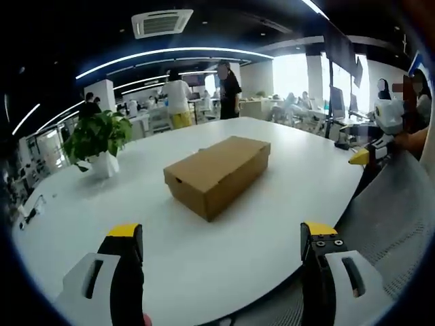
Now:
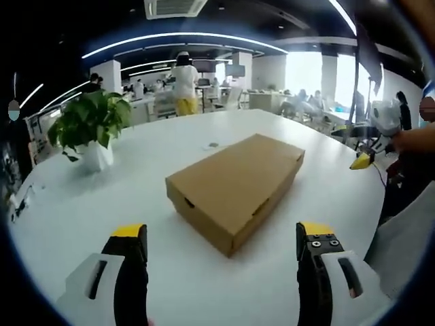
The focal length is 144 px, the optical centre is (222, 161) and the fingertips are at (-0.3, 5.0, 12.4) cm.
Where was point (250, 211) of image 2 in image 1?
[217, 179]
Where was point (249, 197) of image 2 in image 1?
[219, 173]
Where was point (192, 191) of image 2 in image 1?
[181, 173]
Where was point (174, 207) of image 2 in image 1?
[170, 192]
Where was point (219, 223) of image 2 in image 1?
[197, 188]
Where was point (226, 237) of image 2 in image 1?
[200, 197]
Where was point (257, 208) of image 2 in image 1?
[222, 178]
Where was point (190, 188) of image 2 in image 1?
[180, 172]
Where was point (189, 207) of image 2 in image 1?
[179, 183]
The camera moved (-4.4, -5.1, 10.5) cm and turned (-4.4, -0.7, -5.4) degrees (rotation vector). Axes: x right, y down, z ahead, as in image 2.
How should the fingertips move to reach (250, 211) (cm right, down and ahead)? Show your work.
Same point in image 1: (217, 179)
Lens distortion: small
Corrected for the turn = (217, 179) rotated by (4.4, 0.7, 5.4) degrees = (218, 167)
Disparity in y = 167 - 211 = -44 px
Pixels from centre = 167 - 161 = 6 px
Depth = (focal length · move down - pixels from centre · move ahead) / disparity = (144 · (-5.1) - 6 · 10.5) / (-44) = (-734.4 - 63) / (-44) = -797.4 / (-44) = 18.1 cm
Right of the camera ≈ 3.7 cm
Down from the camera ≈ 6.6 cm
Offset = (right, down, depth) - fingertips = (3.7, 6.6, 18.1) - (-0.3, 5.0, 12.4) = (4.0, 1.6, 5.7) cm
If I closed now, would that point be between the fingertips? no
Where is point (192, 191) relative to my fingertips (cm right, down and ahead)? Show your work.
Same point in image 1: (181, 173)
Lens distortion: small
Corrected for the turn = (181, 173) rotated by (4.4, 0.7, 5.4) degrees = (183, 158)
Disparity in y = 158 - 191 = -33 px
Pixels from centre = 158 - 161 = -3 px
Depth = (focal length · move down - pixels from centre · move ahead) / disparity = (144 · (-5.1) - (-3) · 10.5) / (-33) = (-734.4 - (-31.5)) / (-33) = -702.9 / (-33) = 21.3 cm
Right of the camera ≈ -4.7 cm
Down from the camera ≈ 4.5 cm
Offset = (right, down, depth) - fingertips = (-4.7, 4.5, 21.3) - (-0.3, 5.0, 12.4) = (-4.4, -0.5, 8.9) cm
If I closed now, would that point be between the fingertips? no
